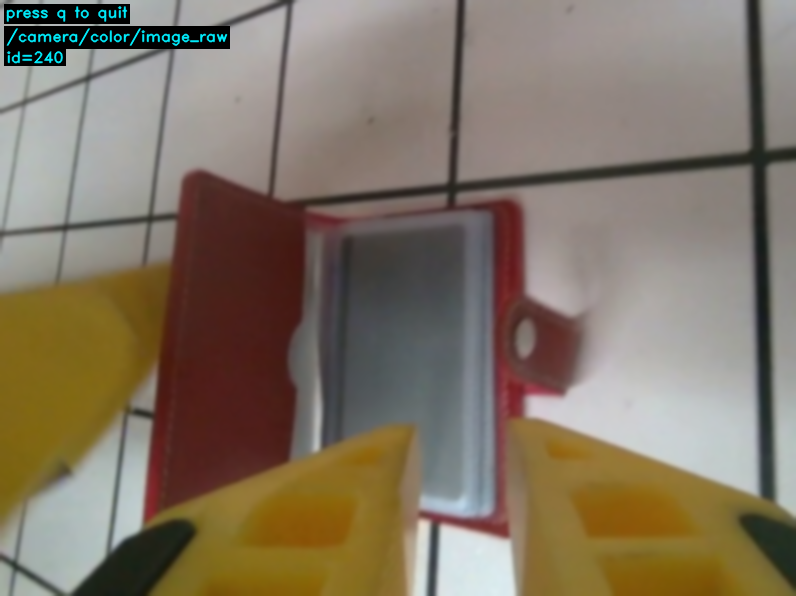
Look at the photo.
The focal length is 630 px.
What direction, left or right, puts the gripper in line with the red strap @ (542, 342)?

right

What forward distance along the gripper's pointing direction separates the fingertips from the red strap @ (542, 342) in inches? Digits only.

3

